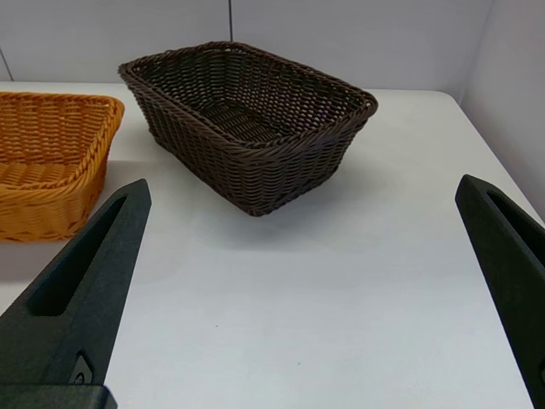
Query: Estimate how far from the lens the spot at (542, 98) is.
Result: 465 millimetres
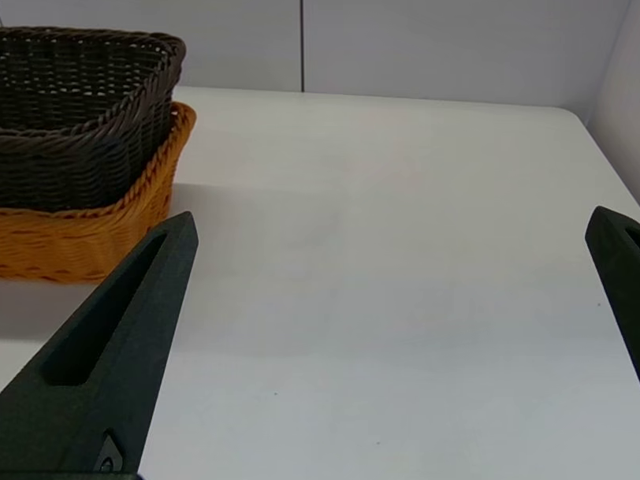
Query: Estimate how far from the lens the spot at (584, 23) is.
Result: 594 millimetres
